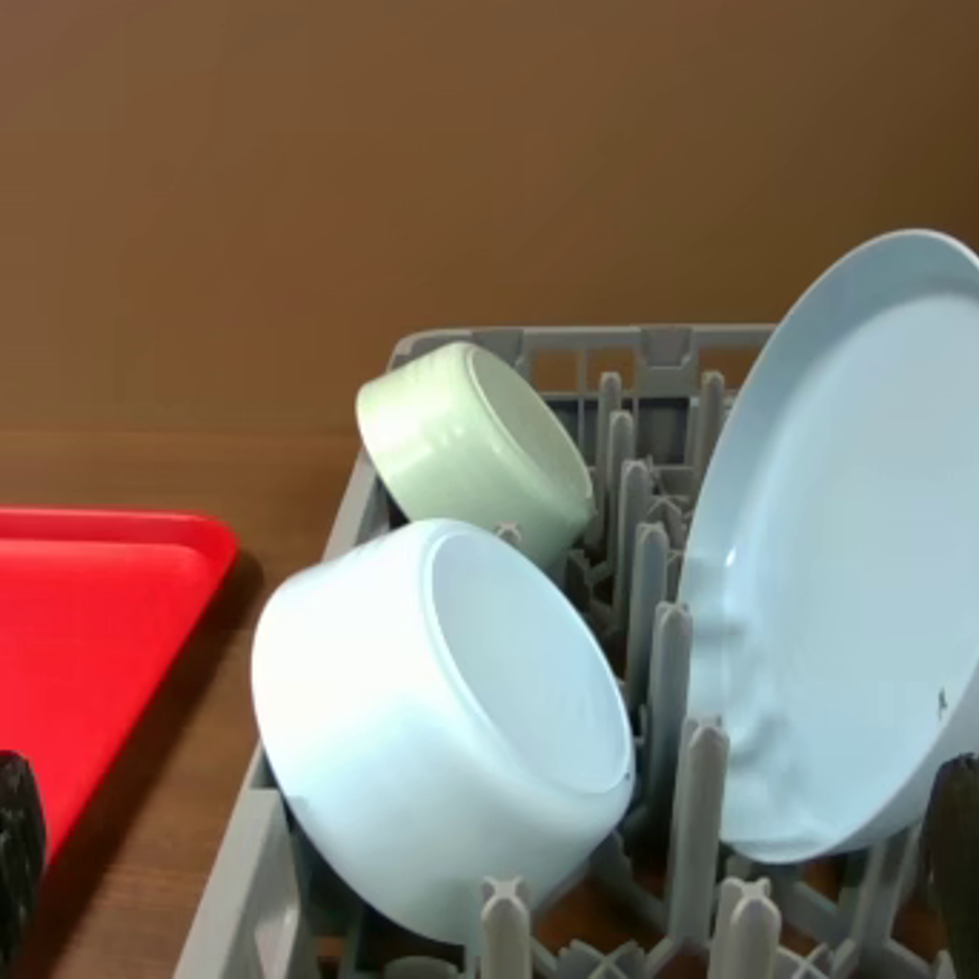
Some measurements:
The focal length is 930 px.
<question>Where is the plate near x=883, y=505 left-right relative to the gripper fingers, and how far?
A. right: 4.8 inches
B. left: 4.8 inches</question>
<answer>A</answer>
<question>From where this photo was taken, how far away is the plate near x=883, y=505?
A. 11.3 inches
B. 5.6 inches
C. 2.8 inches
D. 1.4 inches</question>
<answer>A</answer>
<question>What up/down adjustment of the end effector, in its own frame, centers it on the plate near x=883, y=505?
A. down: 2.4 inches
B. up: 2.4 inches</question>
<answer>A</answer>
